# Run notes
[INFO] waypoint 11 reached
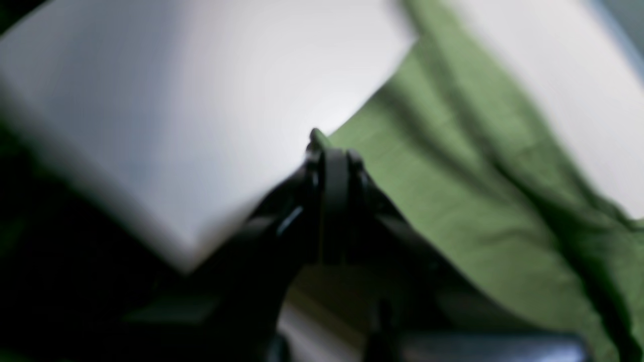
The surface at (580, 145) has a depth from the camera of 33.3 centimetres.
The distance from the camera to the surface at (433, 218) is 23.9 centimetres.
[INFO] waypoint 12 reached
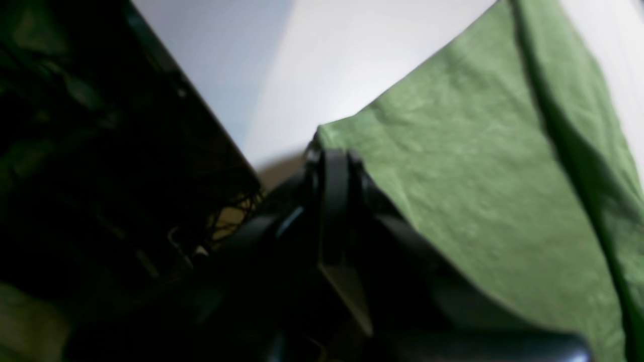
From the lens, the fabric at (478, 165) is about 21.5 centimetres away.
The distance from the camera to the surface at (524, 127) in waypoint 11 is 30.7 centimetres.
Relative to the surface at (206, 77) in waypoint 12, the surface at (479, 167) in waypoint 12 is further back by 4.8 centimetres.
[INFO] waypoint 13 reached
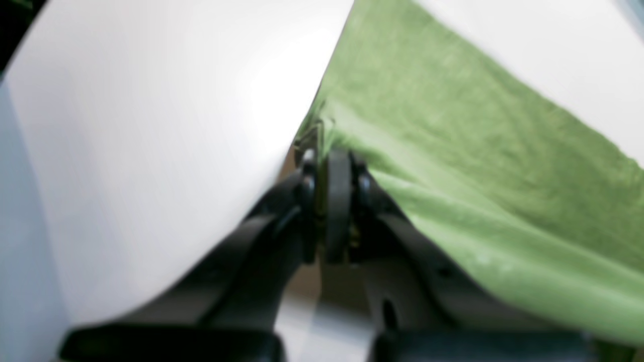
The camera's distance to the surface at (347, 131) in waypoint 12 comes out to 18.8 centimetres.
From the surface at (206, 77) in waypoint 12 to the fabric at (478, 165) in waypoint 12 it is 20.5 centimetres.
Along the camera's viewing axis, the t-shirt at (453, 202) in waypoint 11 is 25.0 centimetres out.
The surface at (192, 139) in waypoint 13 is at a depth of 21.8 centimetres.
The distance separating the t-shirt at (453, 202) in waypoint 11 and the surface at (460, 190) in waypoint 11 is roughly 1.5 centimetres.
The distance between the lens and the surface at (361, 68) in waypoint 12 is 20.5 centimetres.
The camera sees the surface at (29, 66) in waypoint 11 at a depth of 18.0 centimetres.
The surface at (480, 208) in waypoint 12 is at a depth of 20.9 centimetres.
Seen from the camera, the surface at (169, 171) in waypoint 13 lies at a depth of 21.3 centimetres.
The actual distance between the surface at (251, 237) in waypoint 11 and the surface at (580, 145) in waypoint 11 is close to 42.7 centimetres.
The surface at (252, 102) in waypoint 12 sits 17.3 centimetres from the camera.
